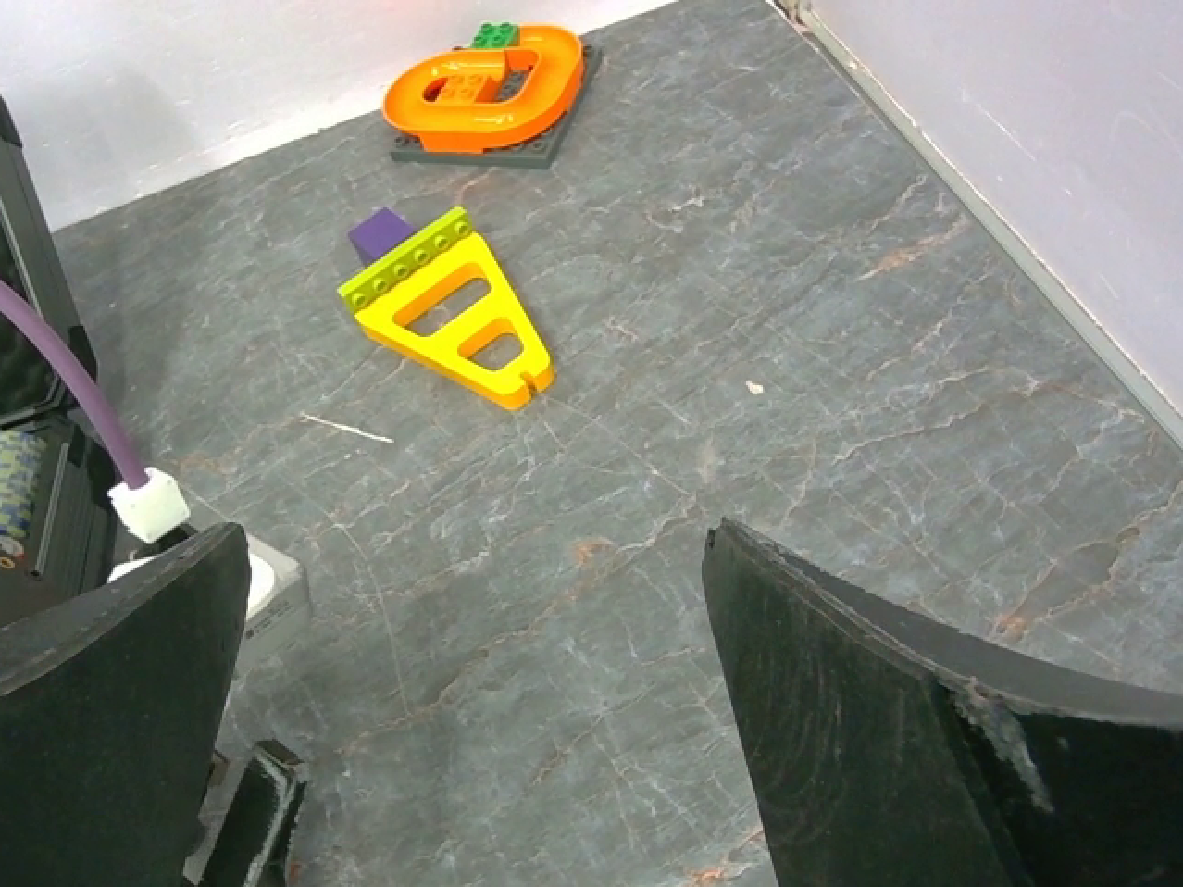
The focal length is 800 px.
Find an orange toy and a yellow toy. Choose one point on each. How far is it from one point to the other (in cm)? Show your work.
Orange toy: at (489, 84), depth ≈ 59.2 cm
Yellow toy: at (452, 319), depth ≈ 49.8 cm
Gap in the image plane ≈ 19.2 cm
Depth gap = 59.2 − 49.8 = 9.4 cm
Straight-line distance = √(gap in the image plane² + depth gap²) = √(19.2² + 9.4²) = 21.4 cm
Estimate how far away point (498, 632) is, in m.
0.38
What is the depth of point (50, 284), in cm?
47.9
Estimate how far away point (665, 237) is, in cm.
49.1
